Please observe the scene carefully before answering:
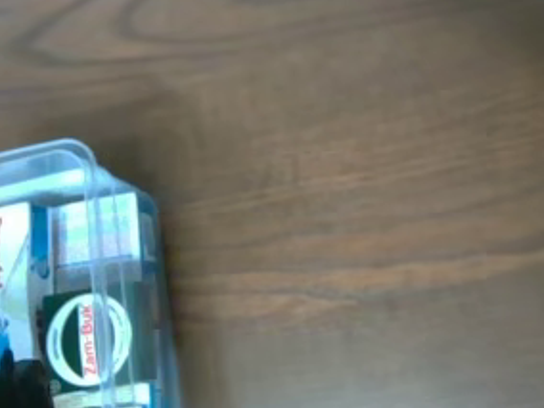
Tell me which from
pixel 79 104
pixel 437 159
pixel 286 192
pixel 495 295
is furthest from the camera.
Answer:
pixel 79 104

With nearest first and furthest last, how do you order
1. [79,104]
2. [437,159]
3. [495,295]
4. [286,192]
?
[495,295] → [437,159] → [286,192] → [79,104]

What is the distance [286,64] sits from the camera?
46.1 cm

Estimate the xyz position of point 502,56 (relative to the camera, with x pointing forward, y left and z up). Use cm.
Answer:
(41.1, -16.0, 10.2)

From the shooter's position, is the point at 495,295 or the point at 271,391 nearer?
the point at 495,295

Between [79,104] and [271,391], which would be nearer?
[271,391]

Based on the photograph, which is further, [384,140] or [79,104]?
[79,104]

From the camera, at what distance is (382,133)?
0.429 m

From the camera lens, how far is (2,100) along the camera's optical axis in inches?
20.97

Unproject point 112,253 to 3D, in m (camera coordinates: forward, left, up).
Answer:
(0.429, 0.103, -0.033)

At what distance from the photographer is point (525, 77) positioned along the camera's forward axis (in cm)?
40.4

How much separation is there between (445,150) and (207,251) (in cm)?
18.1

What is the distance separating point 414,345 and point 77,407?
219mm

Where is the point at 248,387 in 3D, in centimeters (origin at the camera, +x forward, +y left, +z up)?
(42.6, 1.4, -12.3)

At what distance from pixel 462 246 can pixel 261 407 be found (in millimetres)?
171

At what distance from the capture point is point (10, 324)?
0.416 m

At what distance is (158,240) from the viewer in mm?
458

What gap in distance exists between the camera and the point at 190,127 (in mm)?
476

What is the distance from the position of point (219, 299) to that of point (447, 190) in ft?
0.573

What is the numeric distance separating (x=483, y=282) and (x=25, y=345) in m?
0.291

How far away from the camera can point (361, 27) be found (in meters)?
0.448

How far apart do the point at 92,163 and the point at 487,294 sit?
26.2cm

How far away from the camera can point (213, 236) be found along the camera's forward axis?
454 mm
